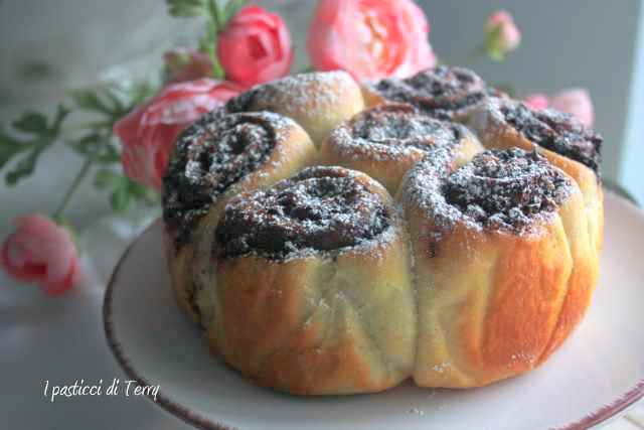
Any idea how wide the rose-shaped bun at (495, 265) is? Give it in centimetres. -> Approx. 7.5 centimeters.
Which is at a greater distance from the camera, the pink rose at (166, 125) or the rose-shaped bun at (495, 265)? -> The pink rose.
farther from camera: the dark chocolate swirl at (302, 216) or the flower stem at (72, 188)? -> The flower stem.
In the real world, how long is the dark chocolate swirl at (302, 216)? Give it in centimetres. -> Approx. 7.0 centimeters.
